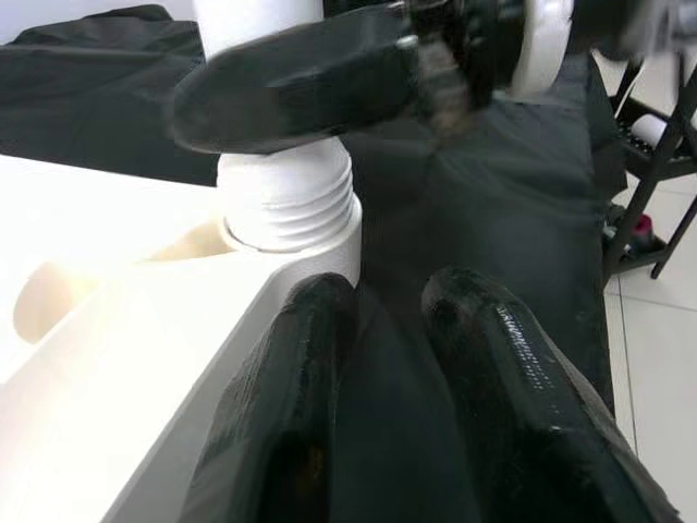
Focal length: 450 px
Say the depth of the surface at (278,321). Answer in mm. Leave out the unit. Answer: 77
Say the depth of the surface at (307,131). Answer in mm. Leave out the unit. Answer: 127
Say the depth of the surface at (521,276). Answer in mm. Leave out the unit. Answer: 208
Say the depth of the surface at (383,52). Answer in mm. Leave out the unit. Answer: 111
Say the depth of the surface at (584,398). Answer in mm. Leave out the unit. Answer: 59
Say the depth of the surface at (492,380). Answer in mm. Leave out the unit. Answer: 65
